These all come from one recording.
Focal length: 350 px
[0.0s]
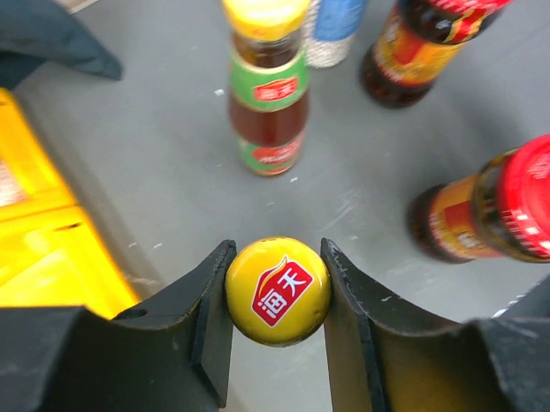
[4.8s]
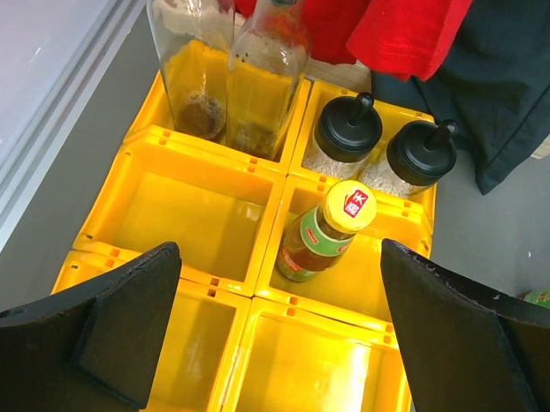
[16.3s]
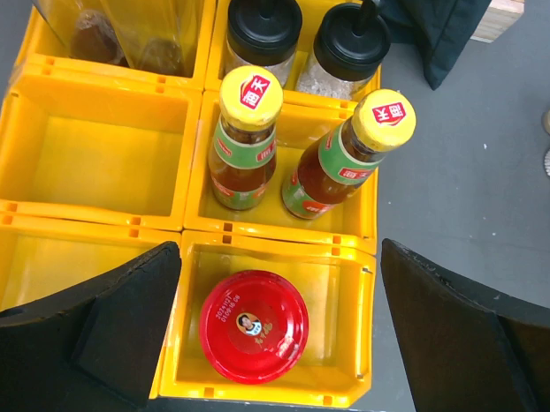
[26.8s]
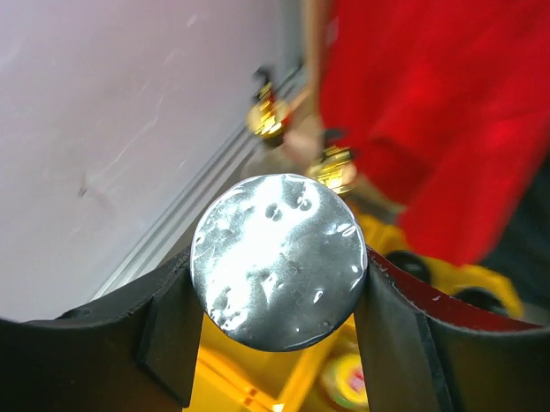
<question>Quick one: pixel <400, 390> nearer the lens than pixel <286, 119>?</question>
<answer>Yes</answer>
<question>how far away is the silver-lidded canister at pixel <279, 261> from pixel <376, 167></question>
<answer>11.6 inches</answer>
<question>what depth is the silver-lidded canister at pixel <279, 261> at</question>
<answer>4.2 inches</answer>
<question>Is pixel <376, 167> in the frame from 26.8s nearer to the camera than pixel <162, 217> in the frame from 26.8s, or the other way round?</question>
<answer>Pixel <376, 167> in the frame from 26.8s</answer>
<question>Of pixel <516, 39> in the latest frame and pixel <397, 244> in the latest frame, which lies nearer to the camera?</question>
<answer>Pixel <516, 39> in the latest frame</answer>
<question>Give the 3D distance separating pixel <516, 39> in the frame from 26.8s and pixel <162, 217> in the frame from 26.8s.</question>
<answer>21.2 inches</answer>
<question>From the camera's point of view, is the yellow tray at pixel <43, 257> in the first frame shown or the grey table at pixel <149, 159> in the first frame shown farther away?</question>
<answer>The grey table</answer>
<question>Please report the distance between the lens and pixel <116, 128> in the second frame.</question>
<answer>16.3 inches</answer>
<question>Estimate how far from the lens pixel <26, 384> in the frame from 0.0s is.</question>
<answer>1.2 inches</answer>
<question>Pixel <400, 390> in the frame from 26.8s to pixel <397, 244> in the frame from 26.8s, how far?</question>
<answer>13.7 inches</answer>
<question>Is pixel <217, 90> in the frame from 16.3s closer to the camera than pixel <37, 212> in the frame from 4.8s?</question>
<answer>Yes</answer>
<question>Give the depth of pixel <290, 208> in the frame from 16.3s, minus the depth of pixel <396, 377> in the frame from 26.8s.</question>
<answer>9.9 inches</answer>
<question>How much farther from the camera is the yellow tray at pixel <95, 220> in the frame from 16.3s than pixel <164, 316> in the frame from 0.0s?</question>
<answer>7.4 inches</answer>
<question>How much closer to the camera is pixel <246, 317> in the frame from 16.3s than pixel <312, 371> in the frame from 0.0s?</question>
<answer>2.9 inches</answer>
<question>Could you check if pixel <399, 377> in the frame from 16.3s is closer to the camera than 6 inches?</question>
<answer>No</answer>
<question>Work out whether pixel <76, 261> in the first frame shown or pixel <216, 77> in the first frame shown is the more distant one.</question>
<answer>Pixel <216, 77> in the first frame shown</answer>
